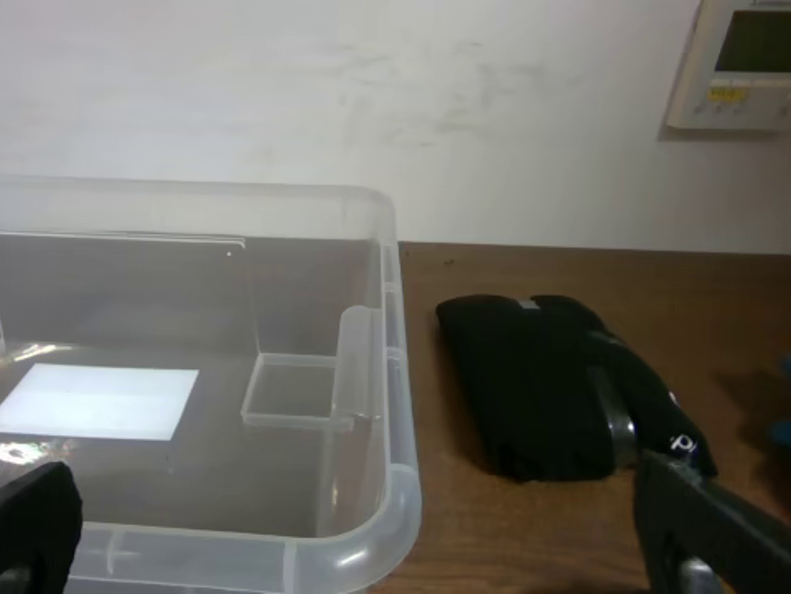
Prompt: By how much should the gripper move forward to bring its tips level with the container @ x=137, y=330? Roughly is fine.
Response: 29 centimetres

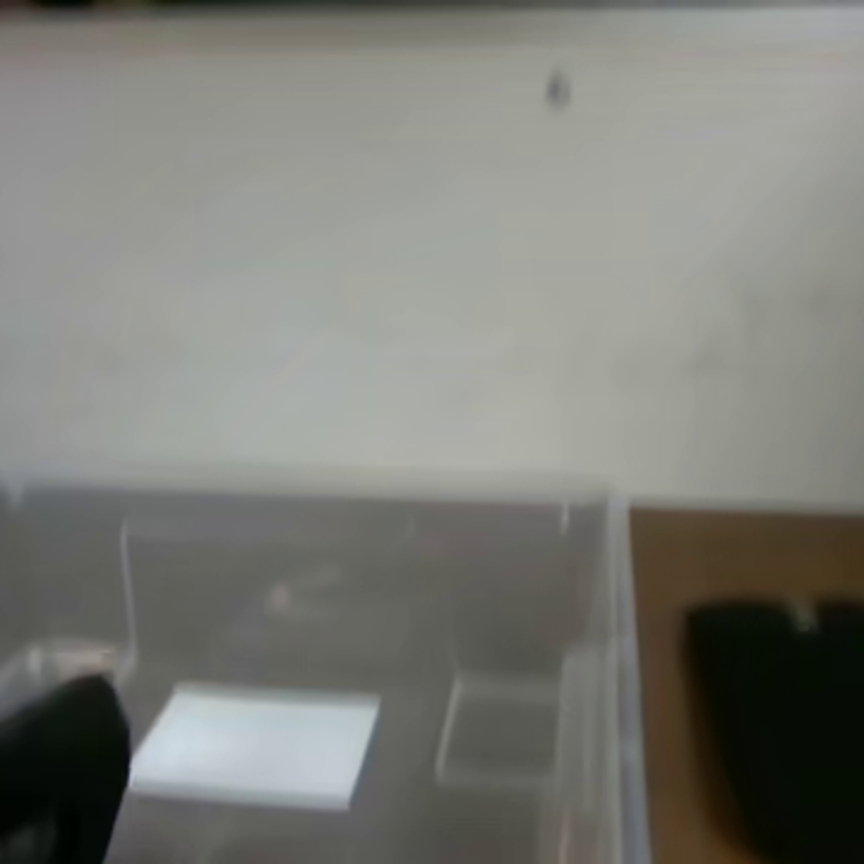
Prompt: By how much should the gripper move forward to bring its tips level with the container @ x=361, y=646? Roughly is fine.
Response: 30 centimetres

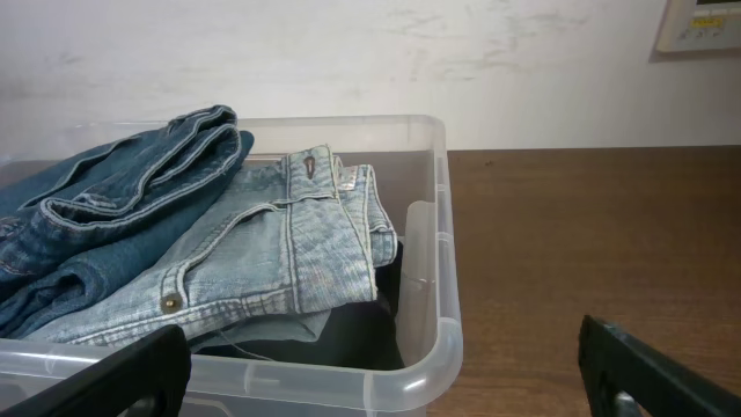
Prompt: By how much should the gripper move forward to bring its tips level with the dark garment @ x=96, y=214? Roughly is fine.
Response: 10 centimetres

